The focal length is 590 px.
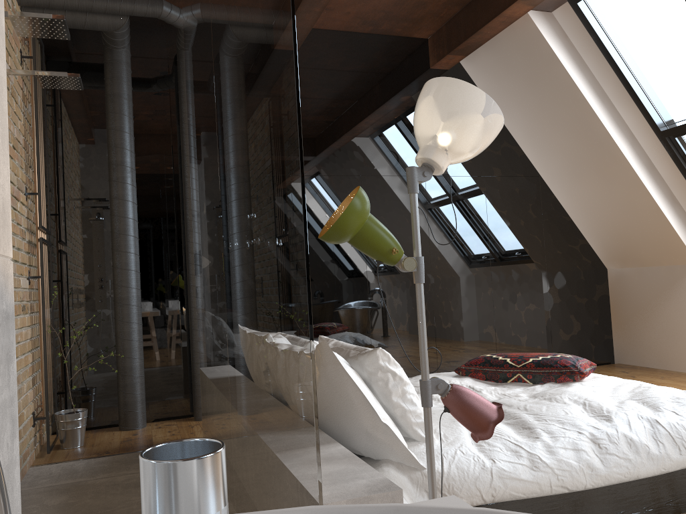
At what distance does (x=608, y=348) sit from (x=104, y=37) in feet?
18.4

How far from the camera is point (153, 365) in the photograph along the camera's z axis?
4808mm

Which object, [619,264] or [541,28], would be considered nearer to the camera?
[541,28]

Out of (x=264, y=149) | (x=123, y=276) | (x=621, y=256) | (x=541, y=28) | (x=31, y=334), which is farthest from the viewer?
(x=621, y=256)

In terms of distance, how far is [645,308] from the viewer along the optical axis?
19.4ft

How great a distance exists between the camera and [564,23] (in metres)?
4.96

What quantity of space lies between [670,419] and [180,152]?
4.01 metres

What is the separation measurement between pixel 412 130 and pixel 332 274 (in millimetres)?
1604

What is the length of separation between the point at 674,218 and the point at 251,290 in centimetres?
459

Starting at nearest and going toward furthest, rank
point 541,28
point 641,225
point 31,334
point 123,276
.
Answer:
point 31,334 → point 123,276 → point 541,28 → point 641,225

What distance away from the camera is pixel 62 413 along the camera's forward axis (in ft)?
13.7

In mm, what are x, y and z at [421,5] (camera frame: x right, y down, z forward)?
(676, -2167, 5104)

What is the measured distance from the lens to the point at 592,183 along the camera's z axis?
5.67m

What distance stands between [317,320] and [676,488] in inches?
130

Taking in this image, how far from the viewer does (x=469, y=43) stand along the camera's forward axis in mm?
5244

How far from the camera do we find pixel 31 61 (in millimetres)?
4007

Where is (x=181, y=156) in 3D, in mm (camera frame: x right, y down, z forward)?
(-1356, -840, 4981)

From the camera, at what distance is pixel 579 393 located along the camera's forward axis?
9.47 ft

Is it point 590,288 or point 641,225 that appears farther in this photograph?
point 590,288

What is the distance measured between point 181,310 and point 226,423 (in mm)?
2183

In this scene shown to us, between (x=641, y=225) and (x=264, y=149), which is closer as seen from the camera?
(x=264, y=149)

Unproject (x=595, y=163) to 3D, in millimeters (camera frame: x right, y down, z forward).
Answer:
(2326, -859, 5464)

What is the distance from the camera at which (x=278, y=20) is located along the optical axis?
1.58m
